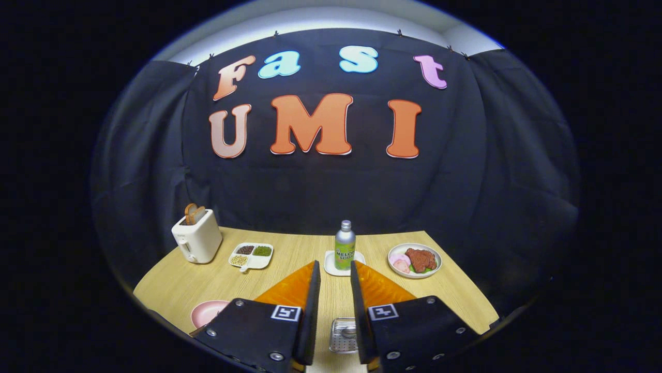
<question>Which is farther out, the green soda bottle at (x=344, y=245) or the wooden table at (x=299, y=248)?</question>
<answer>wooden table</answer>
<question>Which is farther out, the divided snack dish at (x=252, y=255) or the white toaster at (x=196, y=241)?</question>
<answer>divided snack dish</answer>
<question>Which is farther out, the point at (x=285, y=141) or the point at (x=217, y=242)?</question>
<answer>point at (x=285, y=141)</answer>
